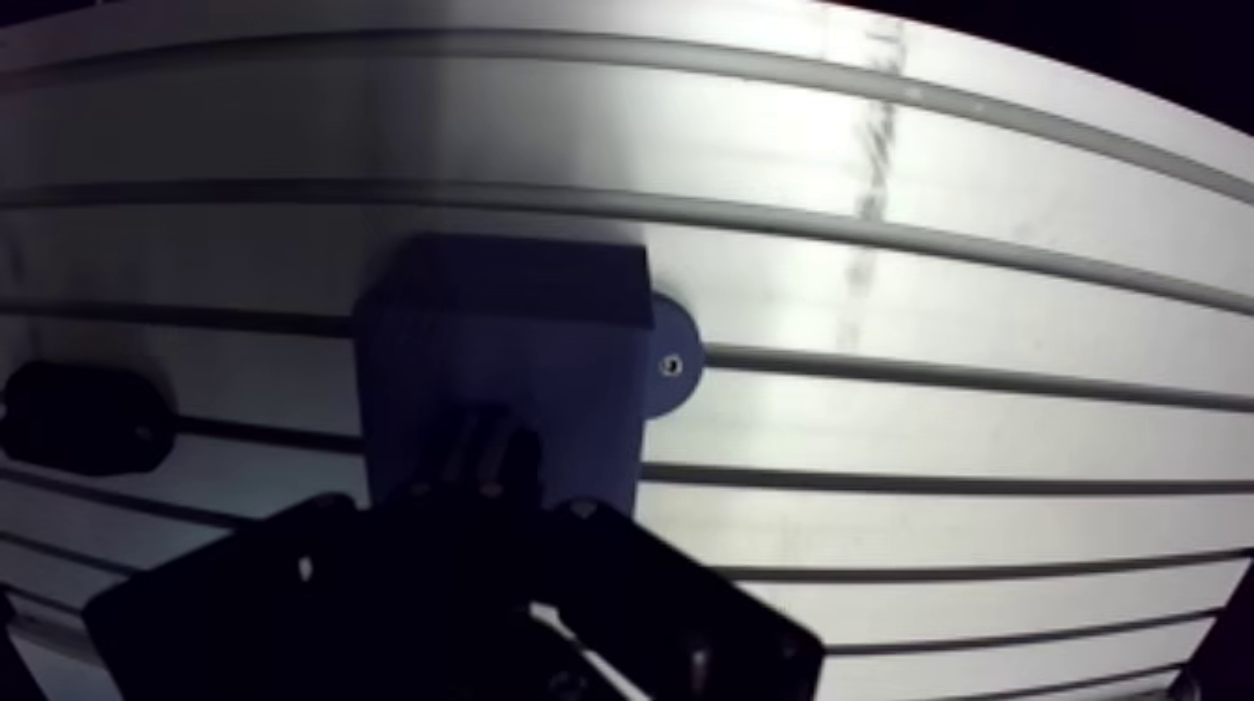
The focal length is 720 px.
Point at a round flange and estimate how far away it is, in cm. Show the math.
Position in the image: (685, 336)
Endpoints: (673, 410), (679, 304)
Apparent size = √((679 - 673)² + (410 - 304)²) = 106 px
Actual size ≈ 3.6 cm
Depth = focal length · actual size / apparent size = 720 · 3.6 / 106 = 24.5 cm
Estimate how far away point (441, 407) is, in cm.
17.6
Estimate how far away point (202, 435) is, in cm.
26.6
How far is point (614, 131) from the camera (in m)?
0.213
